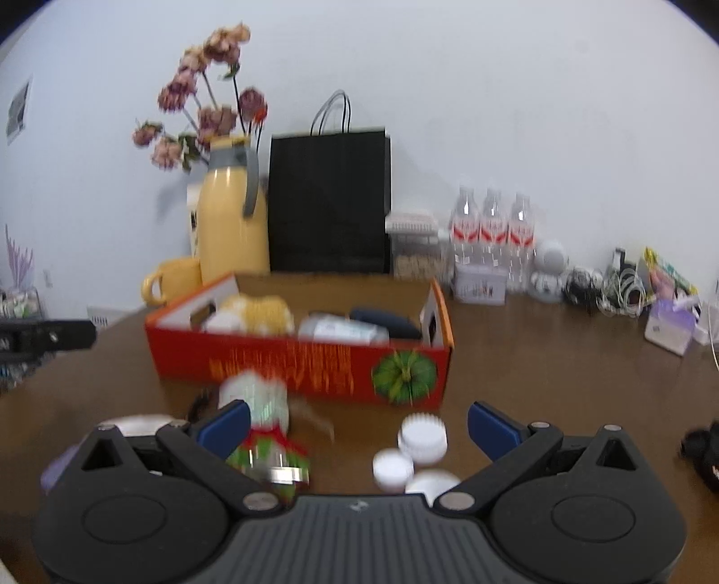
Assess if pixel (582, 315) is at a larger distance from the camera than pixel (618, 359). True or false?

true

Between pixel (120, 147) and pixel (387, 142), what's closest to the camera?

pixel (387, 142)

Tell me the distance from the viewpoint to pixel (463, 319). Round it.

approx. 54 centimetres

